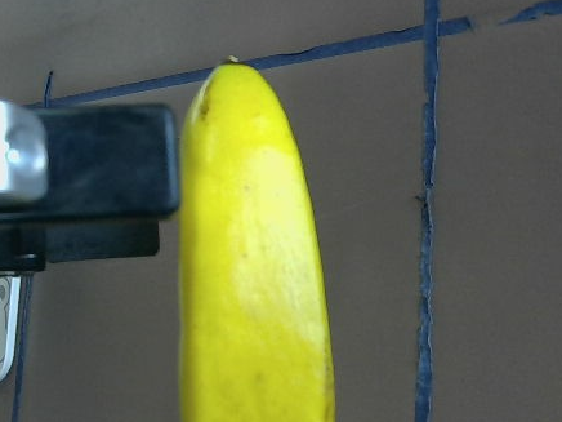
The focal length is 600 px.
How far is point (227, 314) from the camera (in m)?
0.112
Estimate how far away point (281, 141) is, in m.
0.125
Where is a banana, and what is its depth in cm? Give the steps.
Pixel: (257, 361)
Edges: (179, 284), (322, 284)
Span in pixels = 322 - 179 = 143 px
Physical span: about 2.8 cm
Depth = focal length * physical span / span in pixels = 600 * 2.8 / 143 = 11.7 cm
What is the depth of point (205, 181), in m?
0.120
